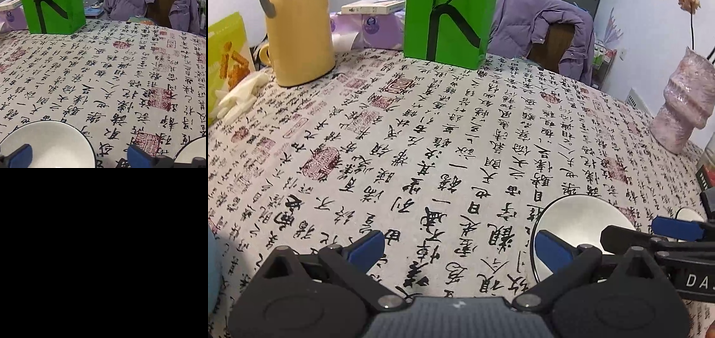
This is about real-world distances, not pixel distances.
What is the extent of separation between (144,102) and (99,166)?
0.131 meters

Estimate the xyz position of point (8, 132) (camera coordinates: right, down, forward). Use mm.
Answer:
(-154, 78, 252)

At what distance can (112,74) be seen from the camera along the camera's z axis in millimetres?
349

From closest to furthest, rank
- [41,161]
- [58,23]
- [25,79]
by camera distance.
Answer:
[41,161]
[25,79]
[58,23]

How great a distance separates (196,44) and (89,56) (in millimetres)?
306

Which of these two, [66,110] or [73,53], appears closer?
[66,110]

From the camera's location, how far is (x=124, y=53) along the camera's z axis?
407mm

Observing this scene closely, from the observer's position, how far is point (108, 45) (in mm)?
442

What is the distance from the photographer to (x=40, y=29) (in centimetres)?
54.1

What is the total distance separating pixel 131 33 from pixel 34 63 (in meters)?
0.281

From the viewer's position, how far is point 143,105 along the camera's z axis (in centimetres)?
28.3

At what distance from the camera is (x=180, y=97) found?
29.2 cm

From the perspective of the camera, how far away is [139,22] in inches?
33.61

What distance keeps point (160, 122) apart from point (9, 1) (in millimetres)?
657

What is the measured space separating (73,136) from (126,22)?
482 millimetres

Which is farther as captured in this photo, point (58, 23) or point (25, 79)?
point (58, 23)

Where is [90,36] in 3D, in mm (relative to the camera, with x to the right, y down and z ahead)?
(-35, -134, 491)

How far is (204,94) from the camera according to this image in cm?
29.4

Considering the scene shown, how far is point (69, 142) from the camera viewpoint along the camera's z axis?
169 millimetres

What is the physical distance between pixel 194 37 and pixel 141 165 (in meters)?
0.488

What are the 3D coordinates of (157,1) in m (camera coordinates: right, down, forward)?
(0.339, -0.503, 0.948)

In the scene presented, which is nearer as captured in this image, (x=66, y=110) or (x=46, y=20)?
(x=66, y=110)

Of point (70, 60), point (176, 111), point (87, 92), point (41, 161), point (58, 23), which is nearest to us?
point (41, 161)
